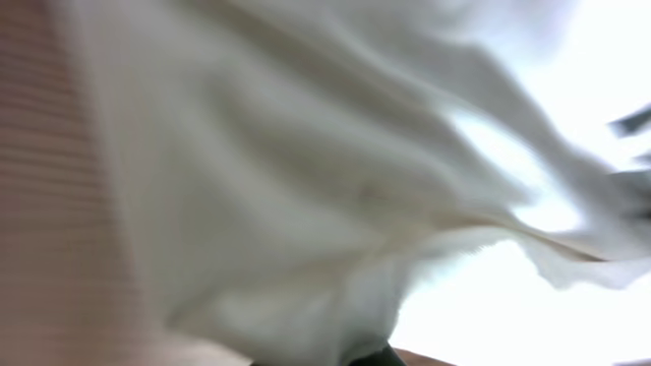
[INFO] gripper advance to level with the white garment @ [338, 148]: 25 mm
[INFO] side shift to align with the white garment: 4 mm to the right
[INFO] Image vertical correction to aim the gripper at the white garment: Up
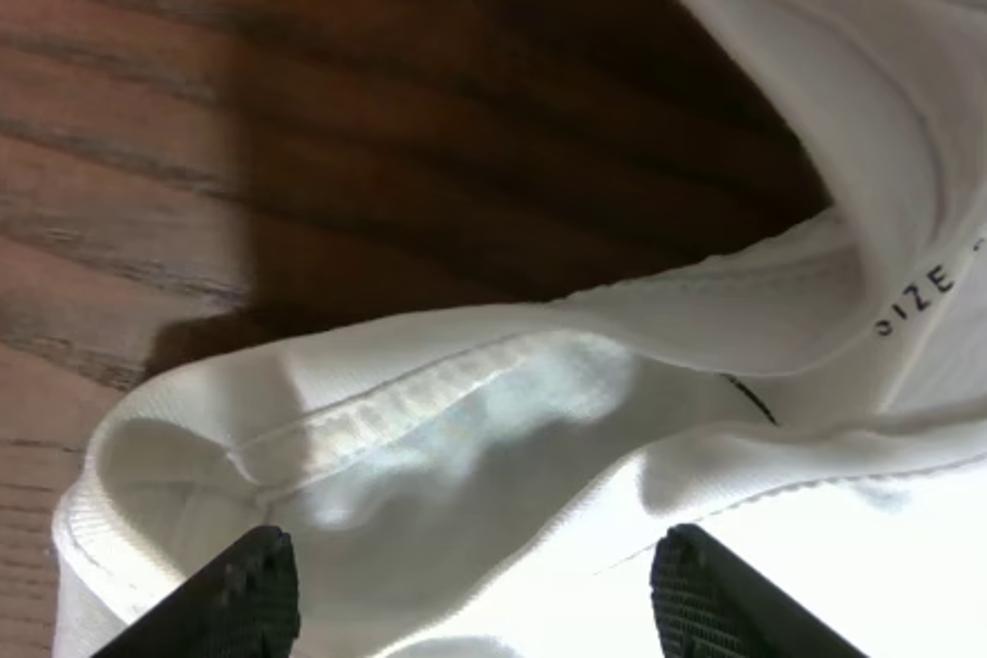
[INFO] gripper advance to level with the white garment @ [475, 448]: 18 mm
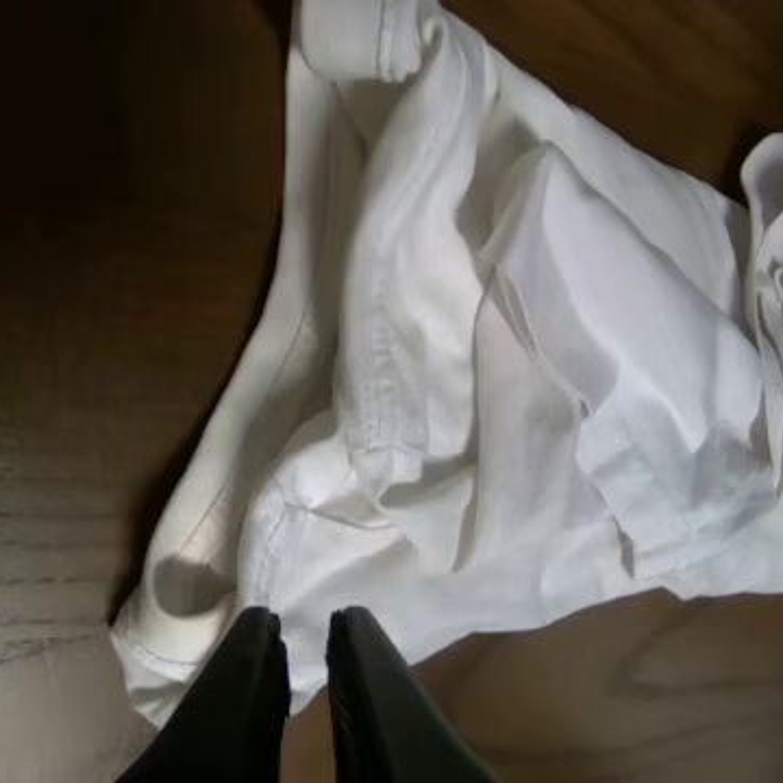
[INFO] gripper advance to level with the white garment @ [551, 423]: 101 mm
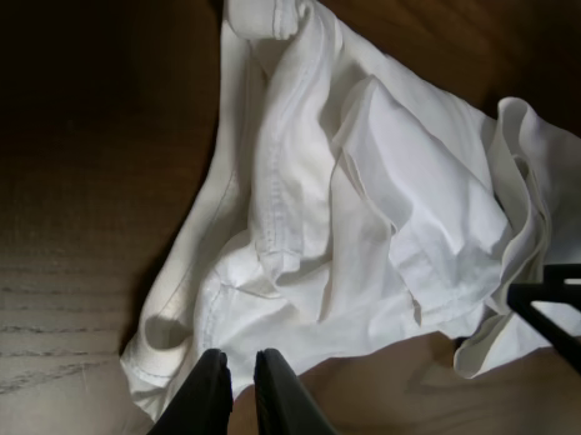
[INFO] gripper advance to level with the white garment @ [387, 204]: 112 mm
